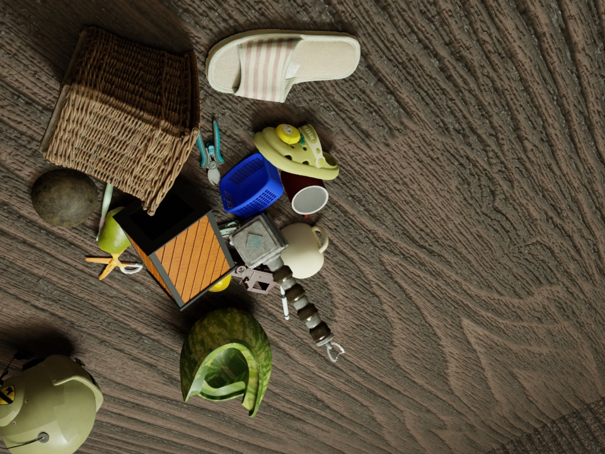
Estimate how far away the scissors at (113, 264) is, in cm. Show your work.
Opposite edges: (85, 259), (142, 267)
Actual size parallel to the image plane ≈ 12.3 cm
Apparent size = sqrt((142 - 85)^2 + (267 - 259)^2) = 58 px
Focal length ≈ 580 px
Depth = focal length * actual size / apparent size = 580 * 12.3 / 58 = 123.0 cm
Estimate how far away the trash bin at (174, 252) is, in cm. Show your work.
Opposite edges: (133, 202), (195, 300)
Actual size parallel to the image plane ≈ 22.1 cm
Apparent size = sqrt((195 - 133)^2 + (300 - 202)^2) = 116 px
Depth = focal length * actual size / apparent size = 580 * 22.1 / 116 = 110.5 cm
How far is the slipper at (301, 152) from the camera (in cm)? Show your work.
Opposite edges: (254, 143), (335, 159)
Actual size parallel to the image plane ≈ 15.2 cm
Apparent size = sqrt((335 - 254)^2 + (159 - 143)^2) = 83 px
Depth = focal length * actual size / apparent size = 580 * 15.2 / 83 = 106.2 cm
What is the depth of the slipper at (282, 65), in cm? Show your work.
Opposite edges: (205, 62), (355, 69)
Actual size parallel to the image plane ≈ 24.8 cm
Apparent size = sqrt((355 - 205)^2 + (69 - 62)^2) = 150 px
Depth = focal length * actual size / apparent size = 580 * 24.8 / 150 = 95.9 cm
